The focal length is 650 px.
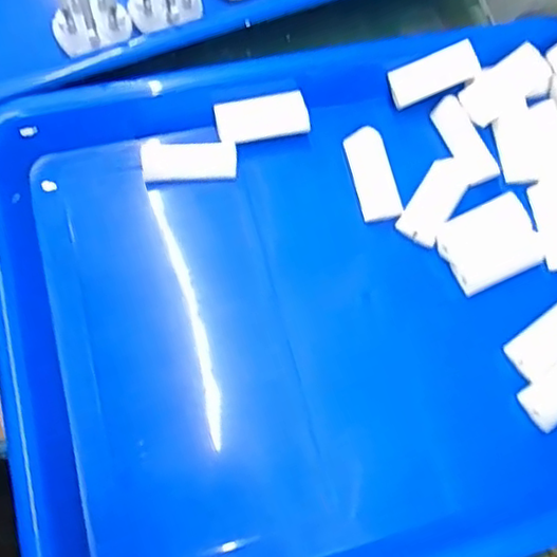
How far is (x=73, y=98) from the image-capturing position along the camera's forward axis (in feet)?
1.009

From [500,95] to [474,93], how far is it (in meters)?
0.015

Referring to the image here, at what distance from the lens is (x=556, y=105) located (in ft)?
1.157

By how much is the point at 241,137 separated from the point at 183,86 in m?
0.037

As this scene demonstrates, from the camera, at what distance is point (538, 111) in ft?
1.154

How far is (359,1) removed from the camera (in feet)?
1.242

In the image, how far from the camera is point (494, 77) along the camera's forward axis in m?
0.342

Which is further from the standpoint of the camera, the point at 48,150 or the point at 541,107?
the point at 541,107

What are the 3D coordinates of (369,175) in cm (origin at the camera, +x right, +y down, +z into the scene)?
(4.6, -5.2, 33.1)

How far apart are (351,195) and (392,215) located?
0.024 metres

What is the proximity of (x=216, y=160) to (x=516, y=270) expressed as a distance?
6.25 inches

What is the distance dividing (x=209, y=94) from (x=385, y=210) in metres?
0.105

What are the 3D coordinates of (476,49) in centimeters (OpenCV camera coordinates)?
(10.5, -12.2, 34.1)

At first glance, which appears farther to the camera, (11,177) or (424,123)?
(424,123)

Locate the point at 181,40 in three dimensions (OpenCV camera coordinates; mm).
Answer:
(-50, -122, 333)

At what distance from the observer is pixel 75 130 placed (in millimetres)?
317

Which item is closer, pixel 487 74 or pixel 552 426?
pixel 552 426

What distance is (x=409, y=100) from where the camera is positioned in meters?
0.345

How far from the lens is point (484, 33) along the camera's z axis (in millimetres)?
342

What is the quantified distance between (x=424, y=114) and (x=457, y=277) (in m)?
0.095

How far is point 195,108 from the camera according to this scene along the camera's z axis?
12.86 inches
